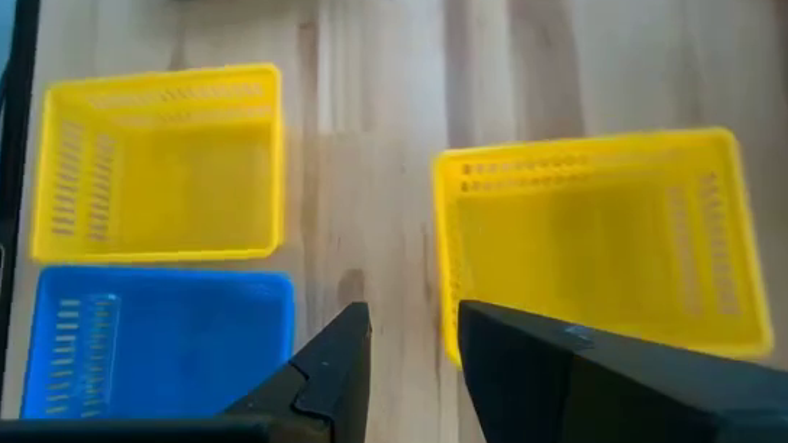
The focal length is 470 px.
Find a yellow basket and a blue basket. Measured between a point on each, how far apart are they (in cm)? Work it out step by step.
Yellow basket: pixel (158, 181), depth ≈ 33.3 cm
Blue basket: pixel (158, 340), depth ≈ 31.6 cm
Offset across the image ≈ 11.0 cm
Depth offset = 33.3 - 31.6 = 1.7 cm
Distance = √(offset across the image² + depth offset²) = √(11.0² + 1.7²) = 11.1 cm
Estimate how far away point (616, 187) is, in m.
0.292
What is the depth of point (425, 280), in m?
0.301
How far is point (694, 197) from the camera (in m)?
0.264
